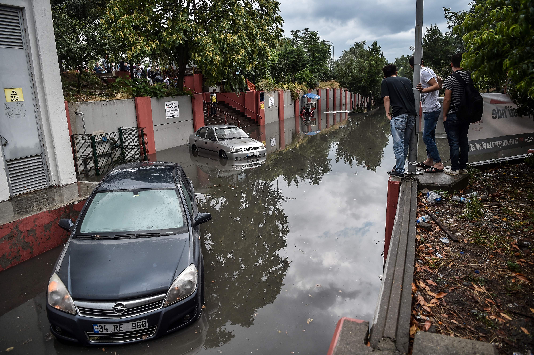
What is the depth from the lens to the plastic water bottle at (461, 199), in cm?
581.2
